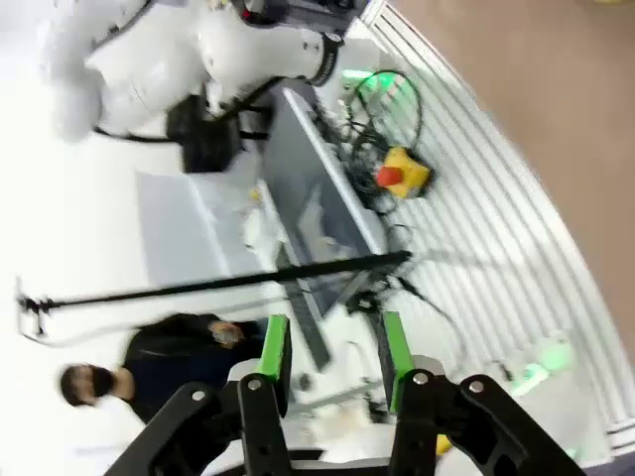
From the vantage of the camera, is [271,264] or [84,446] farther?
[84,446]

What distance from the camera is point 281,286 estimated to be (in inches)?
47.84

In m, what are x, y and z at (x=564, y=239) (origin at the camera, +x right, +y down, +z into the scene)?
(0.357, -0.006, 0.443)

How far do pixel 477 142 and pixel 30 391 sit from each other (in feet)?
7.18

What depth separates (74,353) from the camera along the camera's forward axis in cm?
153.4

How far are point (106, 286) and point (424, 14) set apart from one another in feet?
7.03

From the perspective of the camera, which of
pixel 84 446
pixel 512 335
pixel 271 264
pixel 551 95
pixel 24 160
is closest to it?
pixel 551 95

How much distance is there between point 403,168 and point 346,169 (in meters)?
0.25

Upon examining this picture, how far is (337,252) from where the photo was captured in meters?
0.87

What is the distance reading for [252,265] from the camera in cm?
141.0

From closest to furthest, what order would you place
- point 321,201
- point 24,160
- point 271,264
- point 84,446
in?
point 321,201 < point 271,264 < point 84,446 < point 24,160

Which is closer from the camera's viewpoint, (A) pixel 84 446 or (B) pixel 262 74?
(B) pixel 262 74

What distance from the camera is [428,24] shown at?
454mm

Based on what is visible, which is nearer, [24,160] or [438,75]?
[438,75]

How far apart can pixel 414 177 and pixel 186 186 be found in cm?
117.4

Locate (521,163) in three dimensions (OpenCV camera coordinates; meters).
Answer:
(0.318, -0.127, 0.499)

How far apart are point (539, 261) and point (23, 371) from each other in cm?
221.3

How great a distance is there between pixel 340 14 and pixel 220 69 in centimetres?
167.2

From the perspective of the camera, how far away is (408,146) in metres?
0.72

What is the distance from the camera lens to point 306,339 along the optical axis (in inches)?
43.47

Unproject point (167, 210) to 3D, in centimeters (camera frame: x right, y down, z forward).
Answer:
(-64.6, -13.8, 141.8)

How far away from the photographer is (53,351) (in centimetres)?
147.9

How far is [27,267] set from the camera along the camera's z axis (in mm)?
1716
